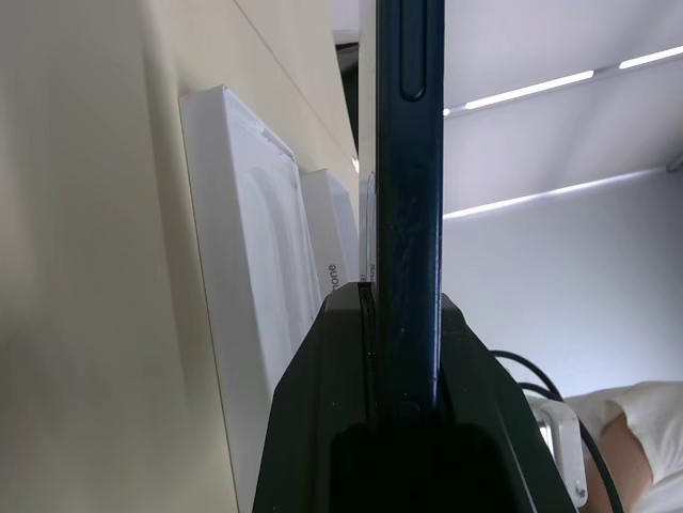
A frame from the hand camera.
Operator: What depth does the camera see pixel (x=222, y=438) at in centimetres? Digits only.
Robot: 15.3
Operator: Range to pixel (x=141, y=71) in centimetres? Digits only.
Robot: 15.5
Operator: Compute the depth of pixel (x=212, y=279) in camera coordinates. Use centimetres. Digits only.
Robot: 17.0
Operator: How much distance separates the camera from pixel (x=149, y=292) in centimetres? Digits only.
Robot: 13.3
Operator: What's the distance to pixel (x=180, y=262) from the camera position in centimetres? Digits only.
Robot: 15.4
